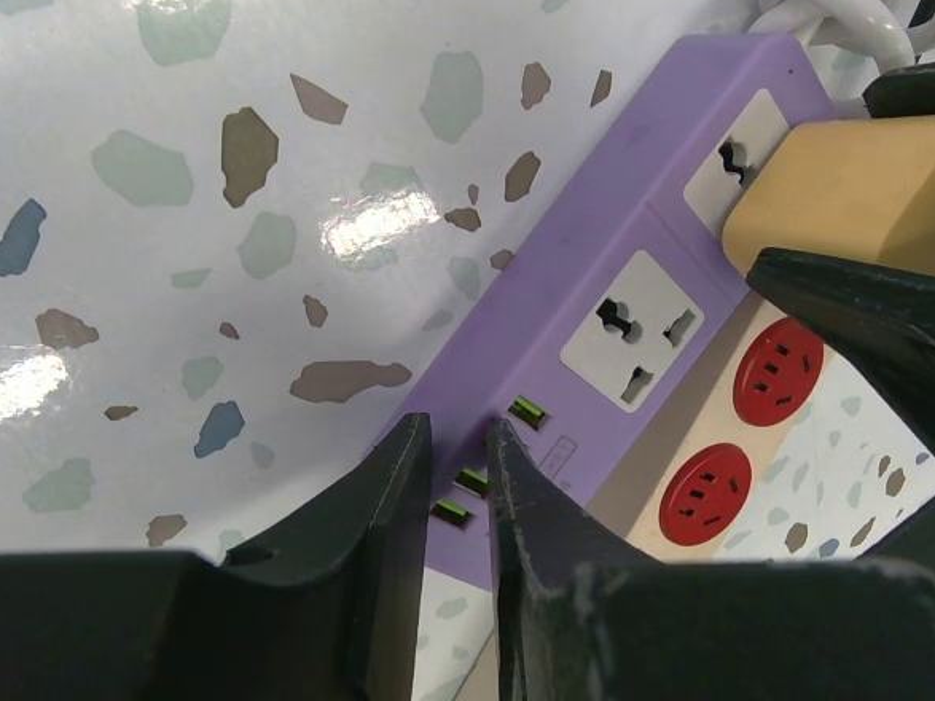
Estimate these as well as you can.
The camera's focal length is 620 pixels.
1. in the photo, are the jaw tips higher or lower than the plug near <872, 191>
Lower.
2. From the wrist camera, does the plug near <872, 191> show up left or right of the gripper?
Right.
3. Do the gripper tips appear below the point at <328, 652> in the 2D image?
No.
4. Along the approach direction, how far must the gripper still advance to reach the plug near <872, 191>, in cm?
Around 2.2 cm.
